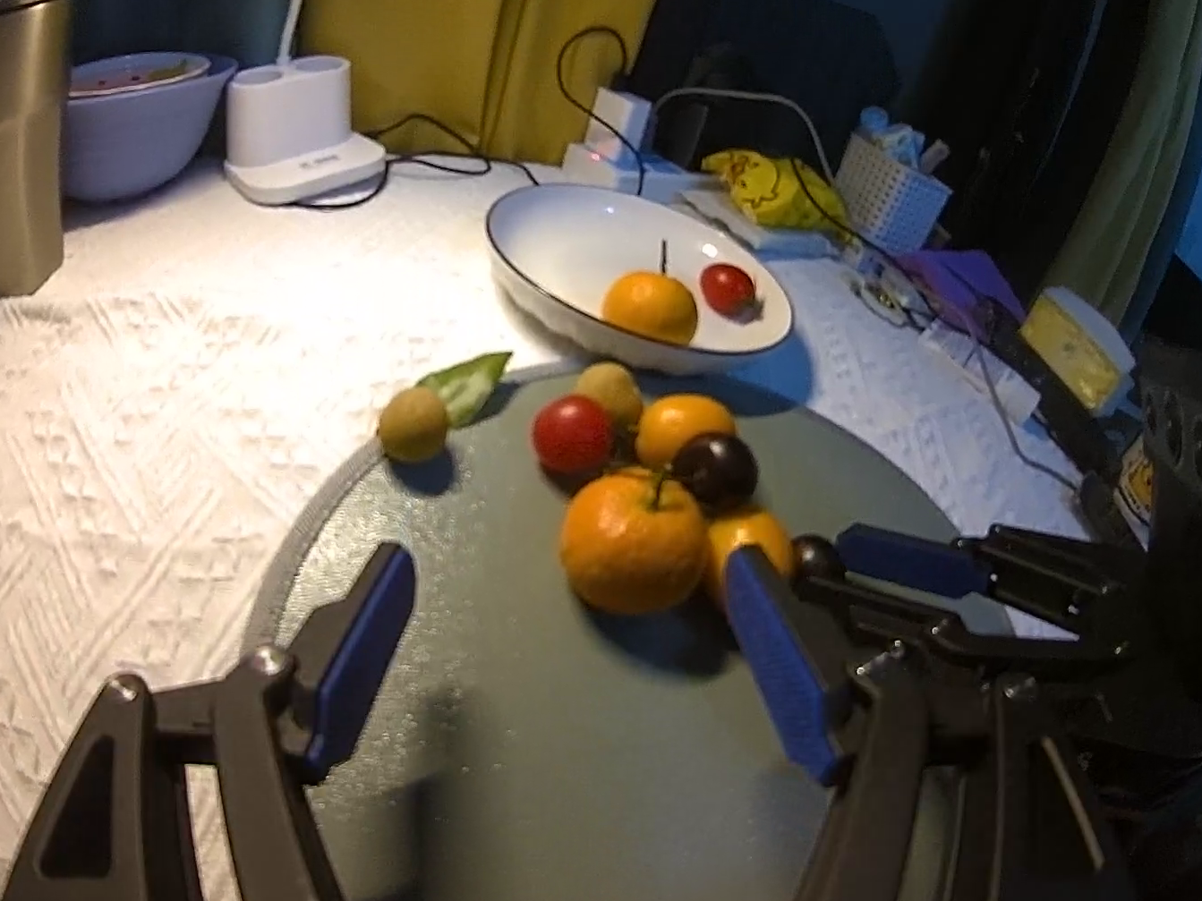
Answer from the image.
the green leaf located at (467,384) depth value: 0.205 m
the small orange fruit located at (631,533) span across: 0.041 m
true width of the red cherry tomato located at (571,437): 0.027 m
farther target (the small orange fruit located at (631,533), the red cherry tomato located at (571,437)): the red cherry tomato
